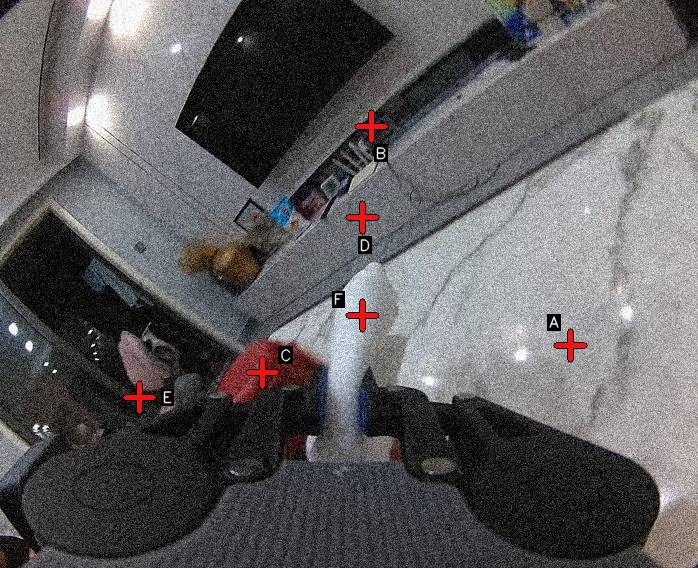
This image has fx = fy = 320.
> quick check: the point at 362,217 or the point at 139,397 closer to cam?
point at 362,217
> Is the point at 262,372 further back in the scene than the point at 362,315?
Yes.
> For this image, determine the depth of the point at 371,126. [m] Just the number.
1.48
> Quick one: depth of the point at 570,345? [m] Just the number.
0.20
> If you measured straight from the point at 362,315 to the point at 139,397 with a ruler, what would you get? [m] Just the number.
2.68
